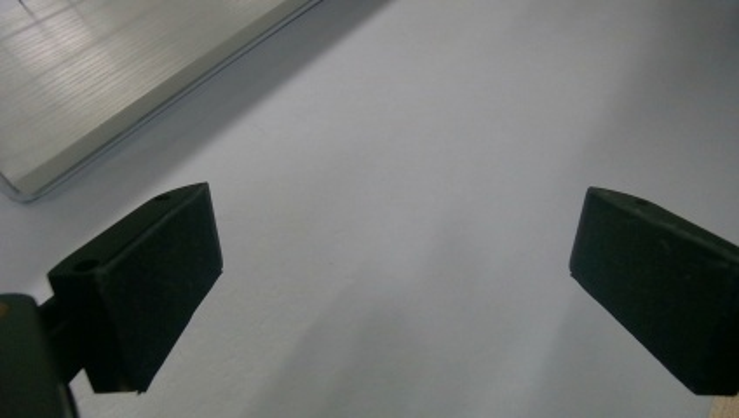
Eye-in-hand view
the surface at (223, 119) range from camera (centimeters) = 20.3
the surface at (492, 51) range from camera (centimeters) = 22.6
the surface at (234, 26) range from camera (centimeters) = 22.3
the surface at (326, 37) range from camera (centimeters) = 24.0
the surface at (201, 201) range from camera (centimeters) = 8.6
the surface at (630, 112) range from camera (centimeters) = 19.5
